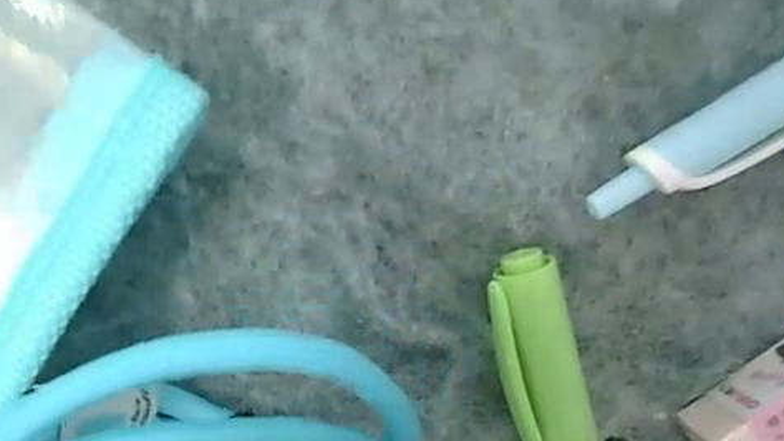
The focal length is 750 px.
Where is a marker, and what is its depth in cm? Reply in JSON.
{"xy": [537, 370], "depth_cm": 13.8}
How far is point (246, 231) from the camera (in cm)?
13.8
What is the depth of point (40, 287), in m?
0.116
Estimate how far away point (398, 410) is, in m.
0.111
